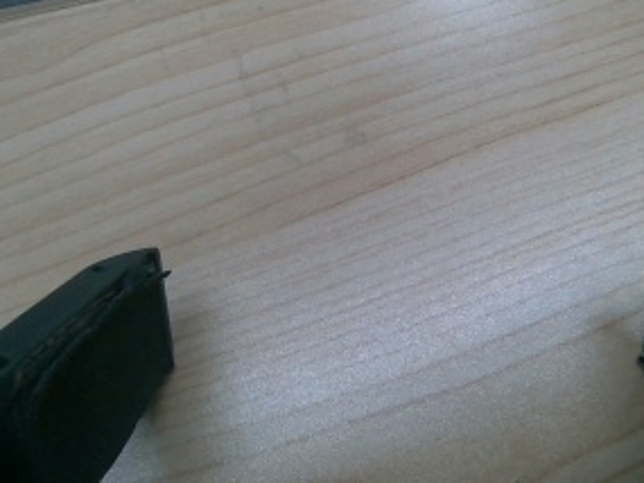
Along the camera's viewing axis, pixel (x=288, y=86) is 0.13 m out.
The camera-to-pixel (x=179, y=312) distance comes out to 0.10 m.
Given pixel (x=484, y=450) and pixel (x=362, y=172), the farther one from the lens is pixel (x=362, y=172).
